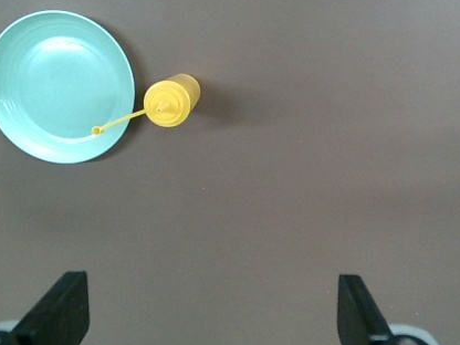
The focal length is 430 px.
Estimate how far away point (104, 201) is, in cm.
60.8
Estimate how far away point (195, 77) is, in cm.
57.2
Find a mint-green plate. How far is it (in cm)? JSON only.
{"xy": [59, 79], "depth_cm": 57.0}
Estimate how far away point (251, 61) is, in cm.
56.4
